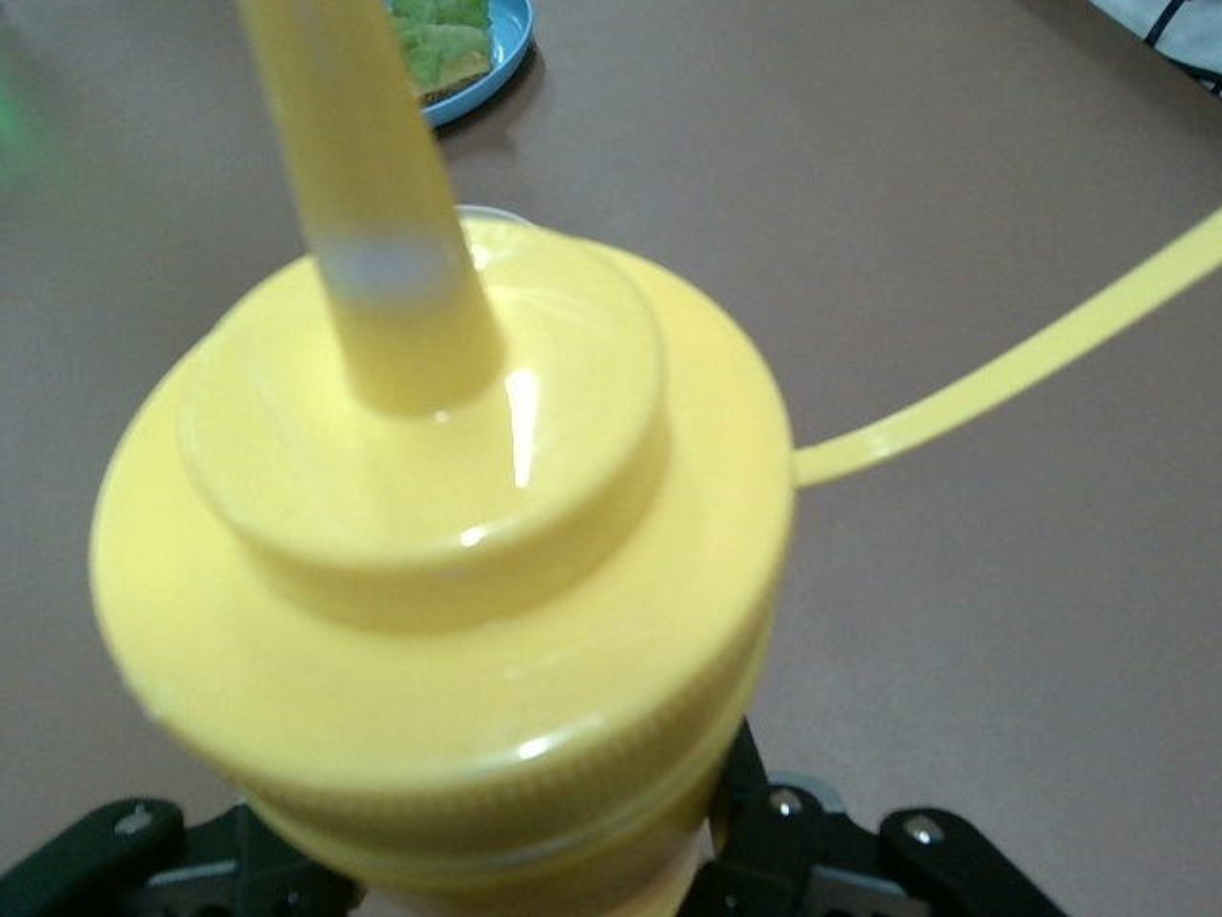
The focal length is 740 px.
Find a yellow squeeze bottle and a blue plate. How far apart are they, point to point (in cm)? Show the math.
Yellow squeeze bottle: at (443, 524), depth ≈ 6.4 cm
Blue plate: at (447, 109), depth ≈ 53.0 cm
Gap in the image plane ≈ 28.0 cm
Depth gap = 53.0 − 6.4 = 46.6 cm
Distance = √(gap in the image plane² + depth gap²) = √(28.0² + 46.6²) = 54.4 cm
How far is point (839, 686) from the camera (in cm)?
29.2
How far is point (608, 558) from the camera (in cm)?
7.3
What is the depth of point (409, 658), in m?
0.07
